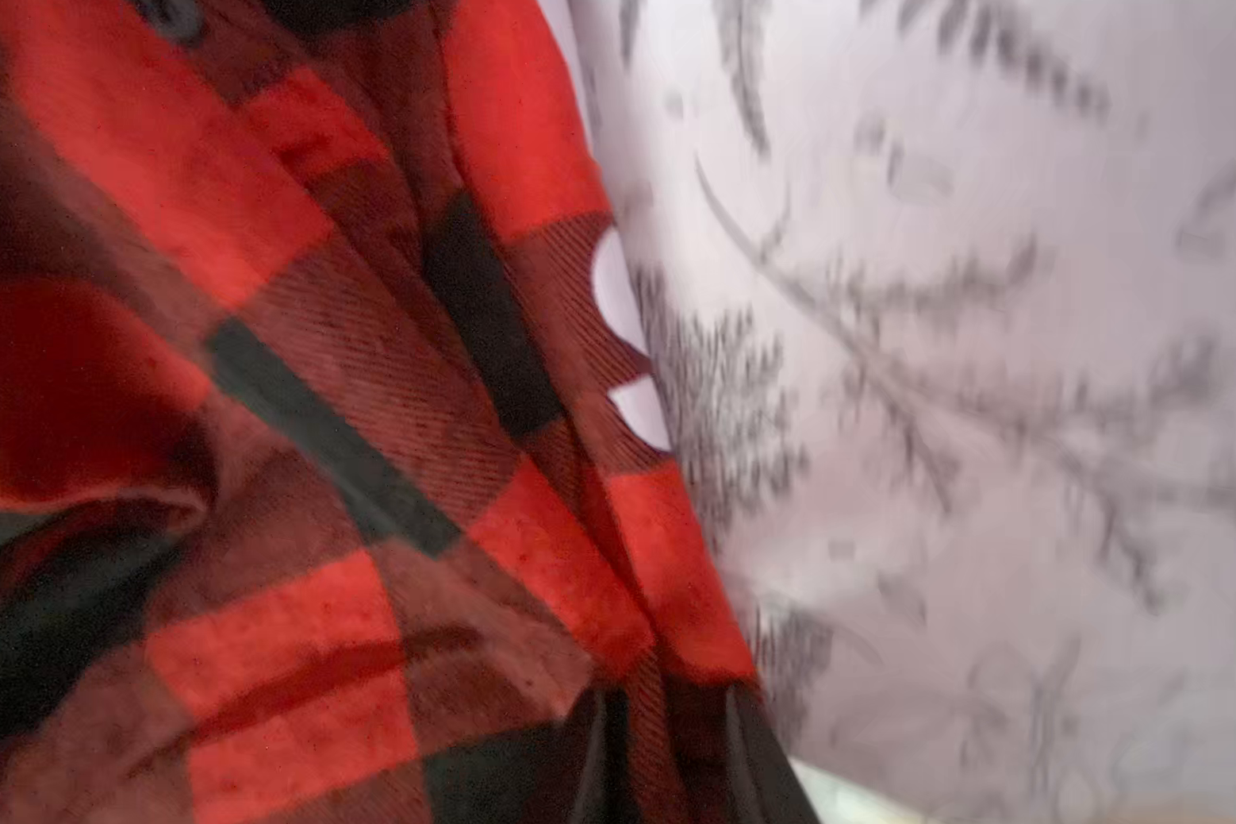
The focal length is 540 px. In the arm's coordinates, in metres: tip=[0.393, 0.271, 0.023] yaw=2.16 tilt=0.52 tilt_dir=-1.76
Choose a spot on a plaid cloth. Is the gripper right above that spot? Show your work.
Plaid cloth: at (307, 533)
Where the gripper would land: (659, 722)
Error right in the picture ≈ -0.065 m
Error up in the picture ≈ 0.029 m
Picture right, in the arm's axes = (cos(yaw), sin(yaw)) = (cos(2.16), sin(2.16)) = (-0.556, 0.831)
Picture up, in the arm's axes = (-sin(yaw), cos(yaw)) = (-0.831, -0.556)
Move = error right · picture right + error up · picture up = -0.065 · (-0.556, 0.831) + 0.029 · (-0.831, -0.556) = (0.012, -0.070) m
Target = tip + move = (0.393, 0.271) + (0.012, -0.070) = (0.405, 0.201) m
Length of the move = √(0.012² + (-0.070)²) = 0.071 m
Lined up (within 0.02 m)? 0.071 ≥ 0.02, so no
